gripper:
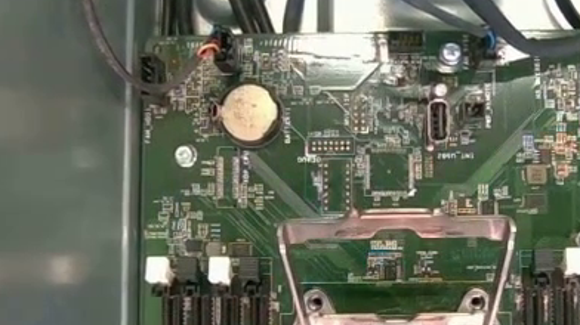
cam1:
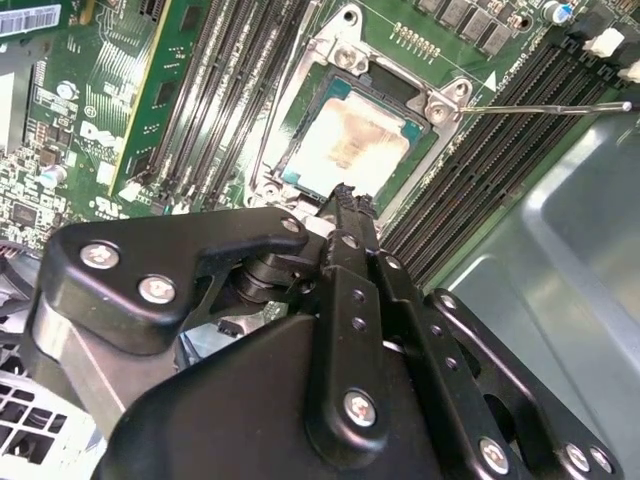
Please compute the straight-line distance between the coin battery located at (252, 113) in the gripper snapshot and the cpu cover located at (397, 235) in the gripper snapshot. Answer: 6.6 centimetres.
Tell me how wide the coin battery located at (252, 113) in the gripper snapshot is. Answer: 2.1 centimetres.
